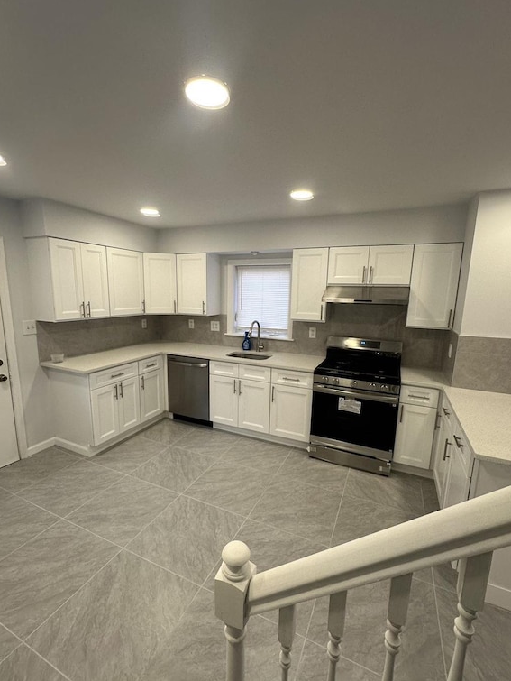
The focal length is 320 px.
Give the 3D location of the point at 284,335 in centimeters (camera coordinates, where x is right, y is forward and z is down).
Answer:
(36, 407, -5)

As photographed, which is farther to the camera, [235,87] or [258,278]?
[258,278]

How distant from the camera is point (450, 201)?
2764 millimetres

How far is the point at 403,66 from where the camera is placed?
3.74 feet

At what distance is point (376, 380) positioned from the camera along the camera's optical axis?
289cm

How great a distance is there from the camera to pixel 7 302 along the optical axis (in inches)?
115

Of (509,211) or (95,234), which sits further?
(95,234)

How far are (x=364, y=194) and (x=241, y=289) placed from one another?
2080 millimetres

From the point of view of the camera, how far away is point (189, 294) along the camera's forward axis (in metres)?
4.14

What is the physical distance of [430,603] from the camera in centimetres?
174

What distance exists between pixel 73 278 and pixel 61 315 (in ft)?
1.30

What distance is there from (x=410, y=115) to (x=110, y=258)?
3.16 meters

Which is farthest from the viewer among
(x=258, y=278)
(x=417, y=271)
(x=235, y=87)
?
(x=258, y=278)

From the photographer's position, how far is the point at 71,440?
3286 millimetres

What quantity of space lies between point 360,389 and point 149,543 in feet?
6.88

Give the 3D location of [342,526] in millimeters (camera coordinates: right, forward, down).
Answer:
(629, 2304, 1358)

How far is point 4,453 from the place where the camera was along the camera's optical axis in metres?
2.97

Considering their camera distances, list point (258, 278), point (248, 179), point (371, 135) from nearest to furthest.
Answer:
1. point (371, 135)
2. point (248, 179)
3. point (258, 278)

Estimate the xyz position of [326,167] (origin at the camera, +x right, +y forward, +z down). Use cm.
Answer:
(45, 206, -110)

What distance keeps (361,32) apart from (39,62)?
1.11 meters

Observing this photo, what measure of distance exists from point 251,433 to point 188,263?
2.26 meters

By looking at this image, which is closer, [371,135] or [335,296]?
[371,135]

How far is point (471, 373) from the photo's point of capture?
257cm
